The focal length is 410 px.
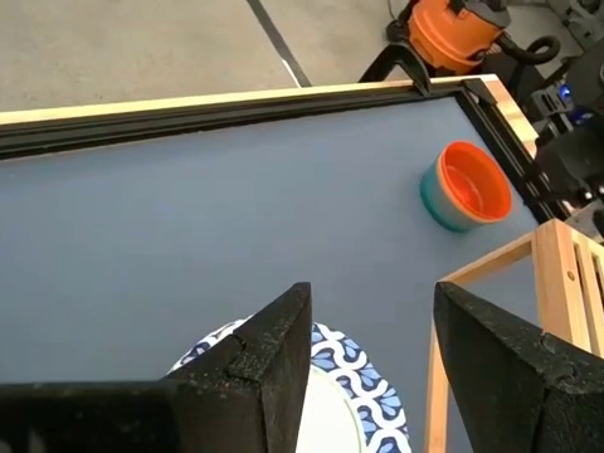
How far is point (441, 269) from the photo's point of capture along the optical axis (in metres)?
0.499

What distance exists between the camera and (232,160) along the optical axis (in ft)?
1.460

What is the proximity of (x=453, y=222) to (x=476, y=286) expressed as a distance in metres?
0.088

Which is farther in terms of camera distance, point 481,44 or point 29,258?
point 481,44

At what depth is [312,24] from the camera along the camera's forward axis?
2177 millimetres

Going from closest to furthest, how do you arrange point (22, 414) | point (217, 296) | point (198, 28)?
point (22, 414), point (217, 296), point (198, 28)

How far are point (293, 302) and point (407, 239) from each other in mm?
428

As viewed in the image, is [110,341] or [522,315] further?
[522,315]

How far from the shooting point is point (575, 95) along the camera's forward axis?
0.350 meters

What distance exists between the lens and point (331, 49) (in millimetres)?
2144

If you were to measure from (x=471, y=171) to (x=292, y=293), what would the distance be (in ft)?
1.736

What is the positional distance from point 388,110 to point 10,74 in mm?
1291

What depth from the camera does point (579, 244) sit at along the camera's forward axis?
346 millimetres

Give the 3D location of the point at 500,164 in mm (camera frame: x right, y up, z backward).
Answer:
(342, 108, -675)

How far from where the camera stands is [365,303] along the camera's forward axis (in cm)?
43.0

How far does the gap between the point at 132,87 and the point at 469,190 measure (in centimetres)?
132.8

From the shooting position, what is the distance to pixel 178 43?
1695 mm

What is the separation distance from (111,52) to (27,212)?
4.672 ft

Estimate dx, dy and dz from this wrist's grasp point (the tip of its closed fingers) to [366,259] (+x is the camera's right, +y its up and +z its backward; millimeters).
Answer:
(55, -18, -350)

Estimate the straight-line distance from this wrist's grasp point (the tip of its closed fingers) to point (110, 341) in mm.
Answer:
277

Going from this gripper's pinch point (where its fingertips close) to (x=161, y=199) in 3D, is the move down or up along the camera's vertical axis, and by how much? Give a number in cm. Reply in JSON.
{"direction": "up", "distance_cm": 4.5}

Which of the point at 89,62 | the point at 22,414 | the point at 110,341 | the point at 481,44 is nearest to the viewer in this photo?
the point at 22,414

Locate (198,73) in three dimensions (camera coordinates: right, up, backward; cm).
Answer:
(-40.8, 60.7, -166.1)

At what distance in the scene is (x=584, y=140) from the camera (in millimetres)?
383

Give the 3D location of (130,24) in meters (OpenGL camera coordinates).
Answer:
(-0.660, 0.781, -1.636)

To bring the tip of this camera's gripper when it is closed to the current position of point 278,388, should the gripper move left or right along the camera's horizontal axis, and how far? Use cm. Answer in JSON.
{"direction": "left", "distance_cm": 2.3}
